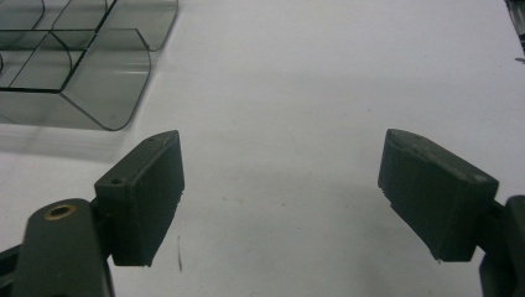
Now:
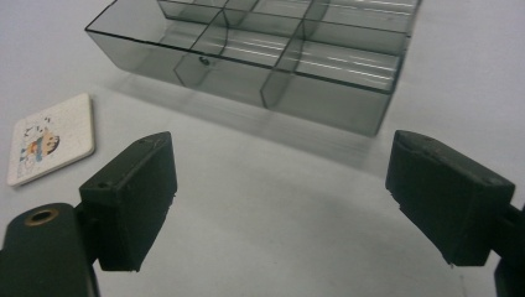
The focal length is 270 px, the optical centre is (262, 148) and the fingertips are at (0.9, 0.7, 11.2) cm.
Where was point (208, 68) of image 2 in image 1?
out of view
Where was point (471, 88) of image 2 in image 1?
[214, 67]
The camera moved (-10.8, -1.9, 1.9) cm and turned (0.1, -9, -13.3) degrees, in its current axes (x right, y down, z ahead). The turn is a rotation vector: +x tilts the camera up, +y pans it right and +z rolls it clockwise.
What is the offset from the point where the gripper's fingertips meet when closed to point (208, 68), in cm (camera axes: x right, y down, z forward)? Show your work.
Same point in image 1: out of view, so can't triangulate
Depth ~ 14.1 cm
Right of the camera = (x - centre x) * depth / focal length = (208 - 262) * 14.1 / 270 = -2.8 cm
Down from the camera = (y - centre y) * depth / focal length = (68 - 148) * 14.1 / 270 = -4.2 cm
From the fingertips = (right, down, depth) - fingertips = (-2.8, -4.2, 14.1) - (0.9, 0.7, 11.2) = (-3.7, -4.9, 2.9) cm
If I closed now, would that point be between the fingertips? no
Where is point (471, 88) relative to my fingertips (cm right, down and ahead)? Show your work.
Same point in image 1: (214, 67)
Lens distortion: small
Without the rotation = (214, 67) rotated by (-0.1, 9, 13.3) degrees = (276, 64)
Parallax in x = 276 - 471 = -195 px
Pixels from centre = 276 - 262 = 14 px
Depth = (focal length * move right - pixels from centre * move ahead) / parallax = (270 * (-10.8) - 14 * 1.9) / (-195) = (-2916 - 26.6) / (-195) = -2942.6 / (-195) = 15.1 cm
Right of the camera = (x - centre x) * depth / focal length = (471 - 262) * 15.1 / 270 = 11.7 cm
Down from the camera = (y - centre y) * depth / focal length = (88 - 148) * 15.1 / 270 = -3.4 cm
From the fingertips = (right, down, depth) - fingertips = (11.7, -3.4, 15.1) - (0.9, 0.7, 11.2) = (10.8, -4.1, 3.9) cm
If I closed now, would that point be between the fingertips? no
